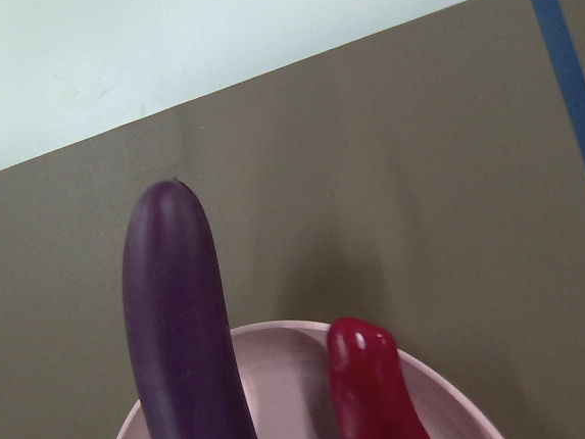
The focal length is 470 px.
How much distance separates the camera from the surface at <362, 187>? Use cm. Maybe 23.6cm.
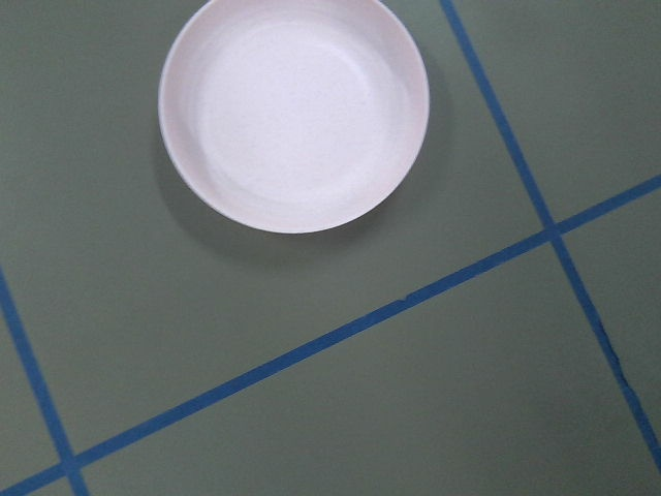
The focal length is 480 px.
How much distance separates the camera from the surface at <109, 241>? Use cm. Maybe 36.4cm.
